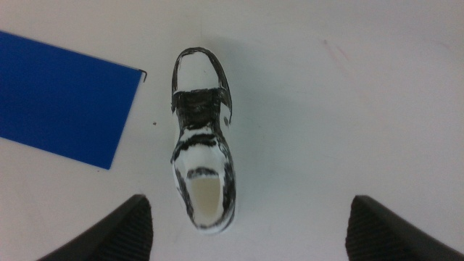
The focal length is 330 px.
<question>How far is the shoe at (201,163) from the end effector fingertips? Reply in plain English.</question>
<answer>My estimate: 12.1 cm.</answer>
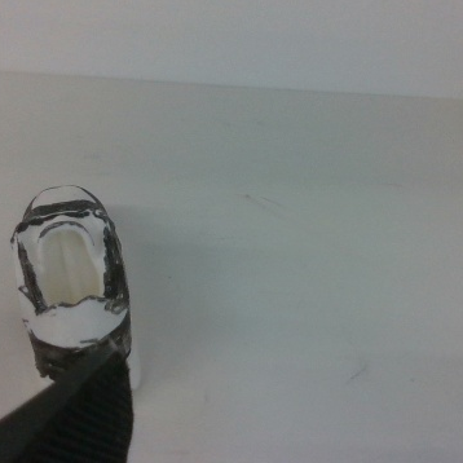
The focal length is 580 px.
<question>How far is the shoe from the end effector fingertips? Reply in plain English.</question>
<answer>My estimate: 16.8 cm.</answer>
